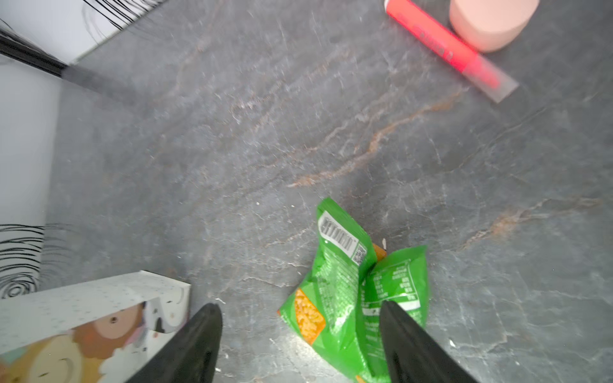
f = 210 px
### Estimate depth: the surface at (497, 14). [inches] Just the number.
5.9

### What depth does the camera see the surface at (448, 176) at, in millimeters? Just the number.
176

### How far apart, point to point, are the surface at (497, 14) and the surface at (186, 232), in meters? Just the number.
0.376

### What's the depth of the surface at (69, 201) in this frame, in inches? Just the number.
18.5

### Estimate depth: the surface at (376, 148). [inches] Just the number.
8.0

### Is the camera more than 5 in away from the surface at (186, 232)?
yes

